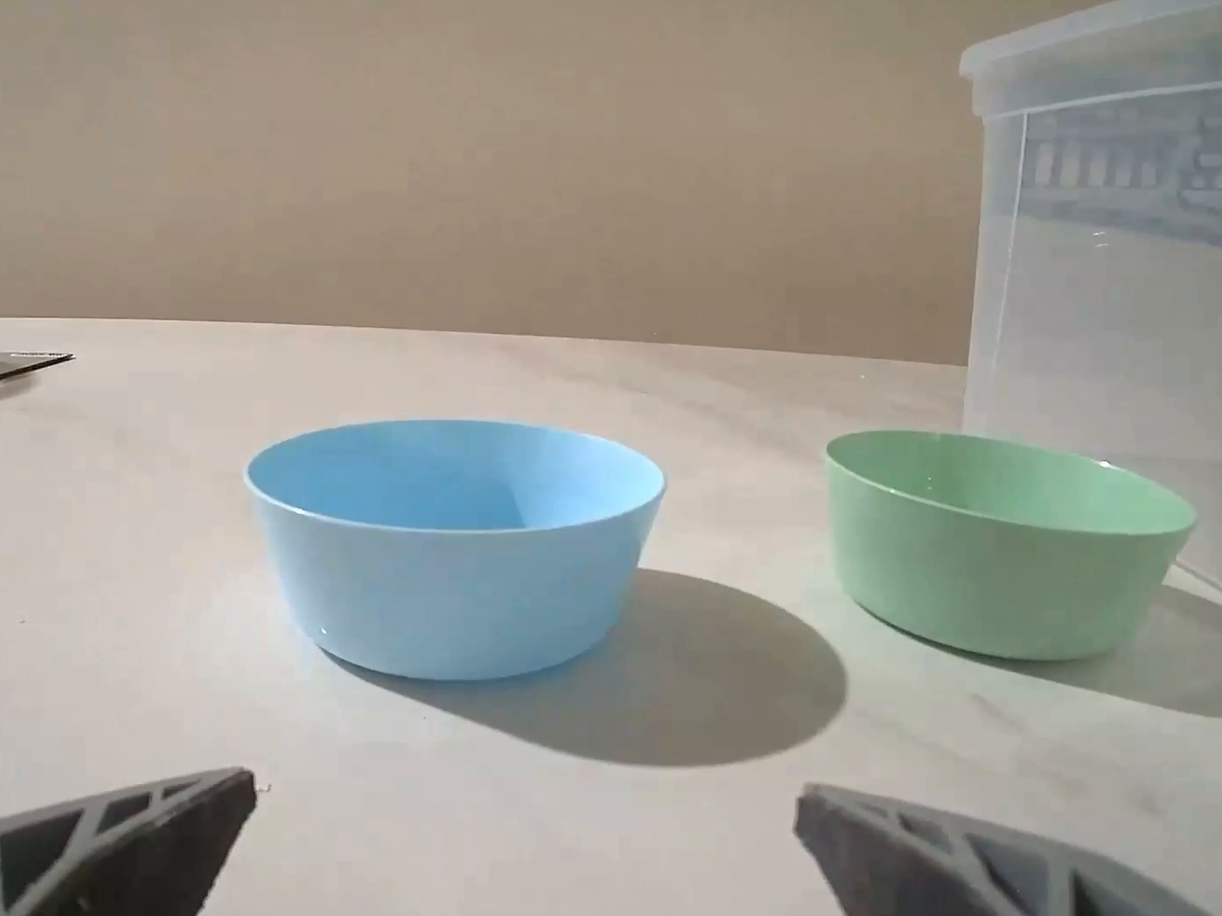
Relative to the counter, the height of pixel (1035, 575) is 3.2 cm.
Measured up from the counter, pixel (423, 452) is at 3.7 cm.
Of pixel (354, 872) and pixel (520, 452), pixel (520, 452) is higher.
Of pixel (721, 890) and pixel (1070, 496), pixel (1070, 496) is higher.
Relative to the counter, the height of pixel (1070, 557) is 3.9 cm.
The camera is 11.3 cm above the counter.
